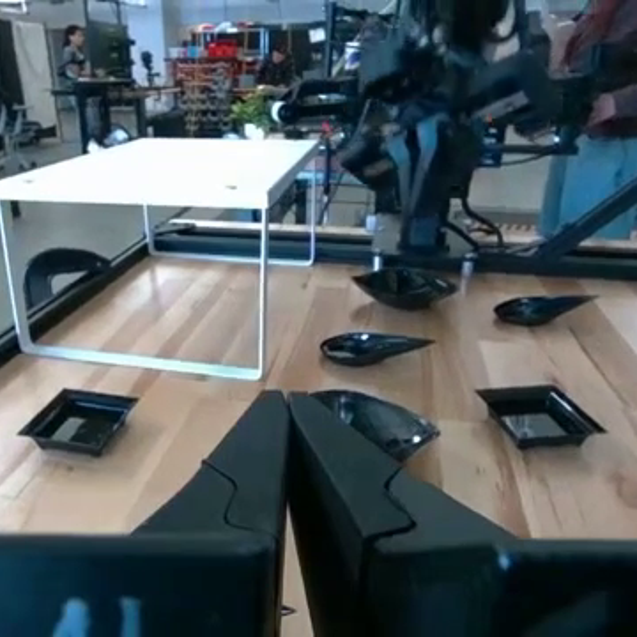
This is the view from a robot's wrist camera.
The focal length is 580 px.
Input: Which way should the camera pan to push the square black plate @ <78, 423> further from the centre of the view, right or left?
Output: right
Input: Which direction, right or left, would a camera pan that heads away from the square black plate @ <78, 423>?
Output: right
